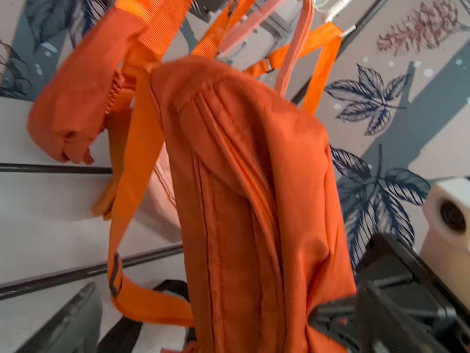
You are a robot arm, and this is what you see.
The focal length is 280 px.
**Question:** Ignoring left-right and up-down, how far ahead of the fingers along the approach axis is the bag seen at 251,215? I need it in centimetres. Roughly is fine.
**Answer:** 7 centimetres

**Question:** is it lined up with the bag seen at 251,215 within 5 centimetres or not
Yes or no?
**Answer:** yes

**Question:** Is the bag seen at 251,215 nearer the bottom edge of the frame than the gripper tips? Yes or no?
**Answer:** no

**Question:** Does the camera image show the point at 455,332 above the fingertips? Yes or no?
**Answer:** no

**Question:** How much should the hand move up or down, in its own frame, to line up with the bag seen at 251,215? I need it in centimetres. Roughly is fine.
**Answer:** down: 3 centimetres

